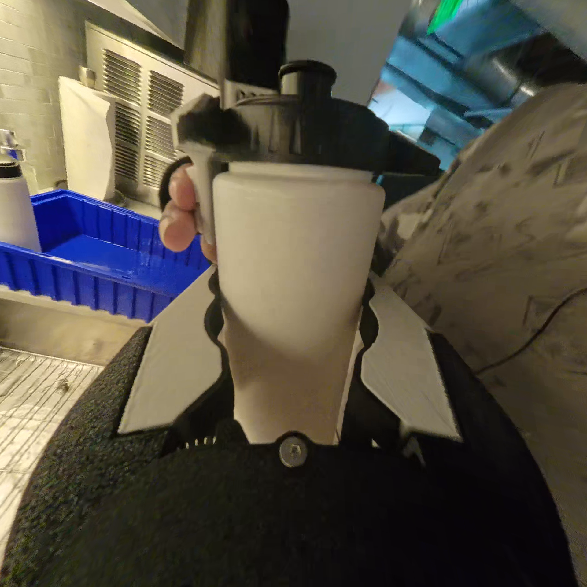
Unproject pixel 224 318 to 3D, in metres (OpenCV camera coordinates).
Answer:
(-0.033, 0.012, 0.117)

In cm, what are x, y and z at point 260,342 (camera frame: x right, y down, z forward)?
(-1.4, 2.1, 10.7)

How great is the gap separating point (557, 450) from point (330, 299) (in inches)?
5.31

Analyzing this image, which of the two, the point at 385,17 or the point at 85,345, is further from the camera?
the point at 385,17

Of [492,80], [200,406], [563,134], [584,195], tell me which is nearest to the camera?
[200,406]

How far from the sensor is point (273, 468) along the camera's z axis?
49 millimetres

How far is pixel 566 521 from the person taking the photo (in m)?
0.108

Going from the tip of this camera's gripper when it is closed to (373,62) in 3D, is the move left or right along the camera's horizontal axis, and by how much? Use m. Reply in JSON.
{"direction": "right", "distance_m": 0.489}

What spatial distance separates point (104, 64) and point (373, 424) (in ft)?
3.557

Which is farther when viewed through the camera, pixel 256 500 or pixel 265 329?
pixel 265 329

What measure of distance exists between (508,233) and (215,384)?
0.217 metres

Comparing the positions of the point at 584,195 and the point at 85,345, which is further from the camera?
the point at 85,345

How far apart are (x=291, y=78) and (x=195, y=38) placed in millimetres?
1113

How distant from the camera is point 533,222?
0.166m

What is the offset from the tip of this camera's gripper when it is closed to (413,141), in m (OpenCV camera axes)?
(2.168, -2.733, 4.296)

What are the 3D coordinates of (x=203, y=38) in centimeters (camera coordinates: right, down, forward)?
(-29.9, -85.0, 82.1)

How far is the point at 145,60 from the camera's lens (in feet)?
2.296

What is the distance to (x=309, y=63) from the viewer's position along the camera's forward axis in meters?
0.078

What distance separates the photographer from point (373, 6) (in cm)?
137.1

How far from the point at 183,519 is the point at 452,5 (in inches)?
130.85

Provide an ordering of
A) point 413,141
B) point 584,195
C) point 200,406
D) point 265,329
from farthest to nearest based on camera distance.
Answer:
point 413,141 > point 584,195 > point 265,329 > point 200,406

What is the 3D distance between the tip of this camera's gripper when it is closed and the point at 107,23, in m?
1.063

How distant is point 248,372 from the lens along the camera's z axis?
117 mm

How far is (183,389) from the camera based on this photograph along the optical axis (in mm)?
68

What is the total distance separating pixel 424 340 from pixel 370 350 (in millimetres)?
21

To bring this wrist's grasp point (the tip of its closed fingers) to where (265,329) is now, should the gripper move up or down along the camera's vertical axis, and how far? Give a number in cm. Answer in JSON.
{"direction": "down", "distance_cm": 2.9}

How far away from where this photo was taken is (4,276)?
0.422 m
